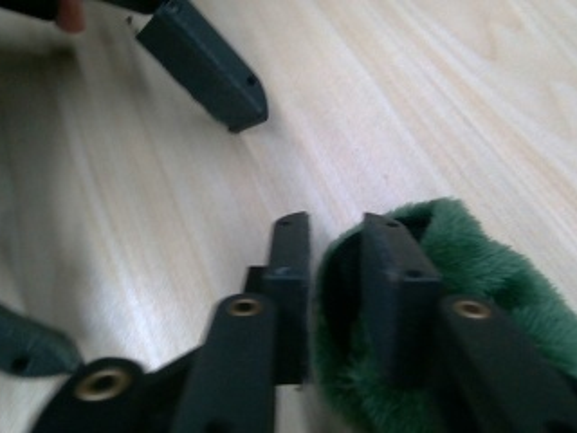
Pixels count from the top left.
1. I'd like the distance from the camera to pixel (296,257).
It's 3.0 inches away.
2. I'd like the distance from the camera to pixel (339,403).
It's 3.2 inches away.
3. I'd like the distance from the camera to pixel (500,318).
It's 2.5 inches away.
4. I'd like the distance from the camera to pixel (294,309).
It's 2.8 inches away.
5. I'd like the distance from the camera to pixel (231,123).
It's 5.1 inches away.
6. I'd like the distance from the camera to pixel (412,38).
It's 6.1 inches away.
